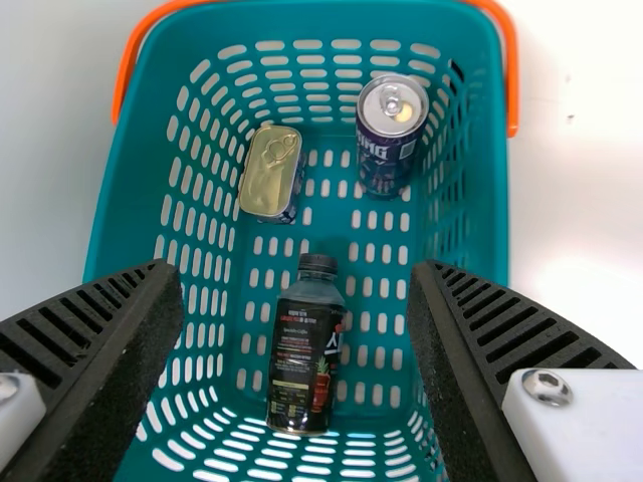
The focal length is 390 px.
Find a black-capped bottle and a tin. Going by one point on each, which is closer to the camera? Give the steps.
Black-capped bottle: pixel (306, 335), depth ≈ 35.4 cm
Tin: pixel (392, 102), depth ≈ 30.2 cm
Compare the depths: 30.2 < 35.4
Closer to the camera: tin
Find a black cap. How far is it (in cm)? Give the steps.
Pixel: (319, 263)
Opposite edges: (300, 260), (337, 265)
Size in the image = sqrt((337 - 300)^2 + (265 - 260)^2) = 37 px
Actual size ≈ 3.6 cm
Distance from the camera = focal length * actual size / size in the image = 390 * 3.6 / 37 = 37.9 cm
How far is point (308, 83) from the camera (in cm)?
39.0
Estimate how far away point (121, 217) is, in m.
0.265
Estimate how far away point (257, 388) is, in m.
0.419
